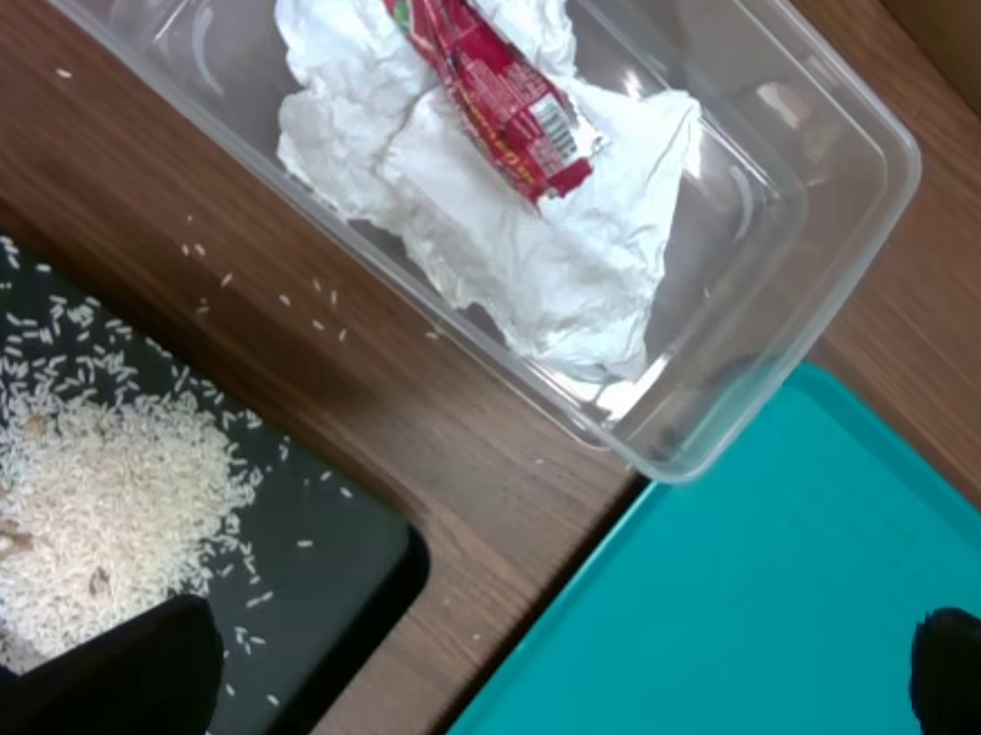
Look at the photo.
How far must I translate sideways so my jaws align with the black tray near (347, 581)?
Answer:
left: 11.5cm
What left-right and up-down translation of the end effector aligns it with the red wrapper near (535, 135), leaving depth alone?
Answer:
left: 1.7cm, up: 2.5cm
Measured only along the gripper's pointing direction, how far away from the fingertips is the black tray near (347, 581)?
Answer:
about 21.9cm
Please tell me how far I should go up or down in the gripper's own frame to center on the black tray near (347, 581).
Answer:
down: 18.6cm
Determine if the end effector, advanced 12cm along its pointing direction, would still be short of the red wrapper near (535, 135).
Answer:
yes
